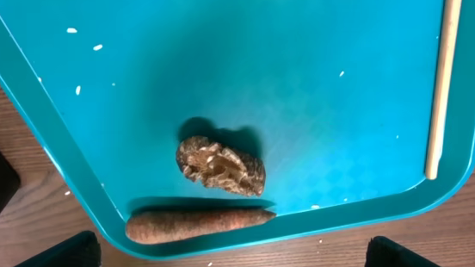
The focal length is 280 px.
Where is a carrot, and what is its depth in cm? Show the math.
Pixel: (156, 227)
Edge pixels: (125, 228), (256, 225)
Size in the image = sqrt((256 - 125)**2 + (228 - 225)**2) = 131 px
Actual size ~ 11.0 cm
Depth = focal length * actual size / size in the image = 280 * 11.0 / 131 = 23.5 cm
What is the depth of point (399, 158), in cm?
21.8
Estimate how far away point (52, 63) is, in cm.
18.7
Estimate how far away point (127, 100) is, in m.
0.199
